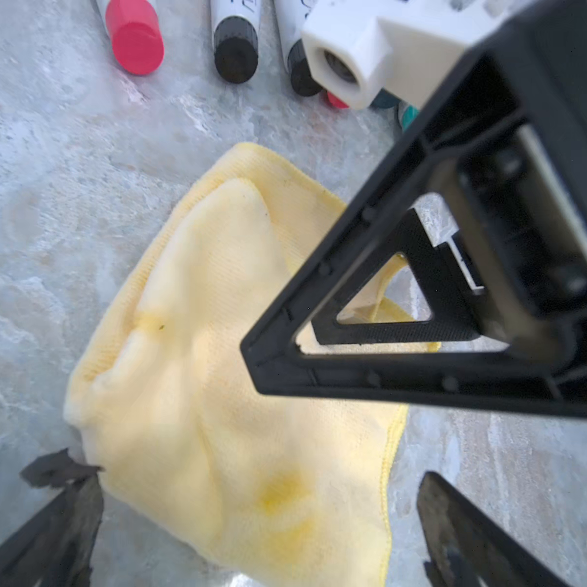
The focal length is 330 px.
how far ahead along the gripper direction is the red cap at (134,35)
14.3 cm
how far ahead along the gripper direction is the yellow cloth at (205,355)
5.4 cm
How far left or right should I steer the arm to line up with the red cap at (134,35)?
left by 6.5 cm
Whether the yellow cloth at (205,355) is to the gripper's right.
nope
